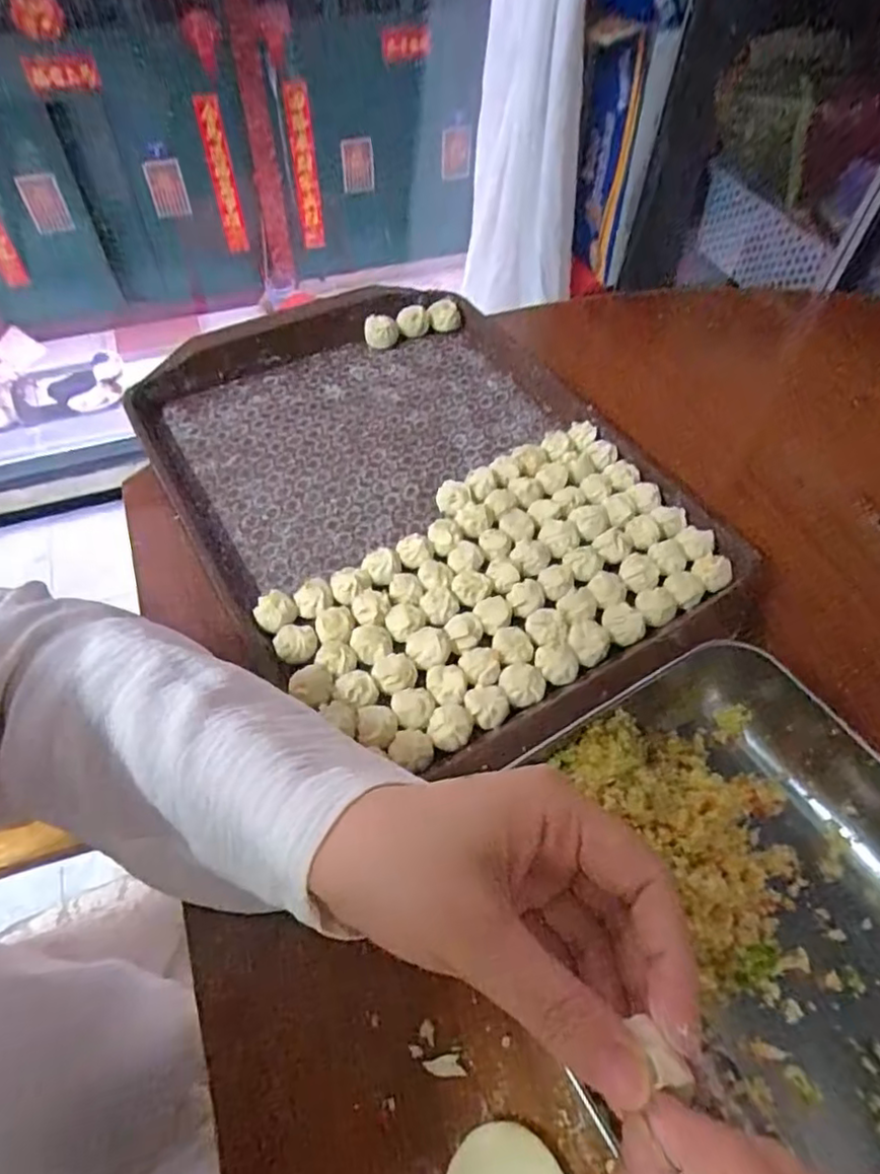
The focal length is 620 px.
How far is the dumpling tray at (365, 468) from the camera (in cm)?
43.3
